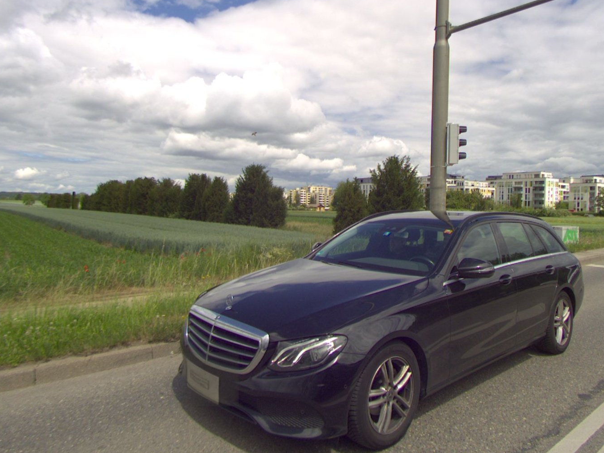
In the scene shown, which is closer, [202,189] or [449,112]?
[449,112]

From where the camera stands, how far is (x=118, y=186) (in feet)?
243

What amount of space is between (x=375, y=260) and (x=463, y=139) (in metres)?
5.64

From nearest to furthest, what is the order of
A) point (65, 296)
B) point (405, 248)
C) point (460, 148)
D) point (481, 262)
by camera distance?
point (481, 262)
point (405, 248)
point (460, 148)
point (65, 296)

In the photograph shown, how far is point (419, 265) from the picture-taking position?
470cm

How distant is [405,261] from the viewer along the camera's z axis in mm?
4837

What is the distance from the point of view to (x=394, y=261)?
4.92 metres

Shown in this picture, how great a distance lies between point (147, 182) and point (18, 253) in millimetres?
44498

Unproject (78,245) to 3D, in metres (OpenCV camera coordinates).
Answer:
(-12.12, 0.96, 24.19)

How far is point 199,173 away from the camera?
49855mm

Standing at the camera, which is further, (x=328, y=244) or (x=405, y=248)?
(x=405, y=248)

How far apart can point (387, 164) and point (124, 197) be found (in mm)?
54177

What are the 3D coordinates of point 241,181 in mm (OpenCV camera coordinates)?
(-5350, -3877, 39287)

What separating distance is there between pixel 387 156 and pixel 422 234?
72.8 ft

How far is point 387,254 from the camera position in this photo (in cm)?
503

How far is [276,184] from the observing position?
38195 millimetres

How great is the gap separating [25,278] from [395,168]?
64.8 ft

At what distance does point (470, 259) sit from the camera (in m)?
4.34

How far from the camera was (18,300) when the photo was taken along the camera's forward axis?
1039cm

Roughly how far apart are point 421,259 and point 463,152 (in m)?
5.89

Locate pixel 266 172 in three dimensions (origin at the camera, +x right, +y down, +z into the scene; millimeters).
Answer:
(-3037, -4537, 38205)

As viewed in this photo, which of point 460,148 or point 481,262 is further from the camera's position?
point 460,148

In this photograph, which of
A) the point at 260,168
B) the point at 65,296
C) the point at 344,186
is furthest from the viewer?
the point at 260,168
